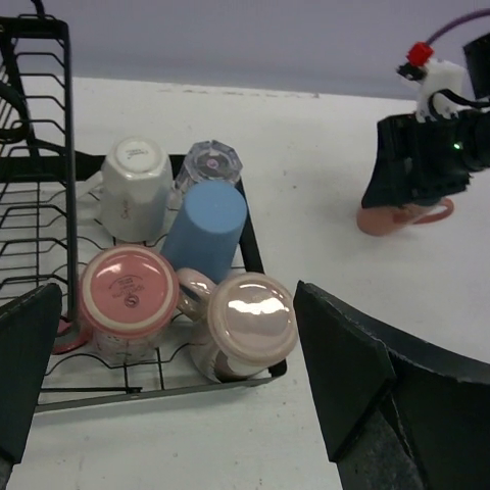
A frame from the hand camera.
**Question:** Is it wrong to say the pale beige cup seen at (249, 322) isn't to the left of the pink cup seen at (129, 296)?
**Answer:** No

**Question:** Which side of the white mug, right or left in the camera view, faces away from the pale beige cup seen at (249, 322)?
**Answer:** Left

**Question:** Suppose someone mistakenly exchanged the positions of the pink cup seen at (129, 296) and the blue cup seen at (206, 230). Would the blue cup seen at (206, 230) end up on the left or right of the pink cup seen at (129, 296) from this camera's view?
**Answer:** Left

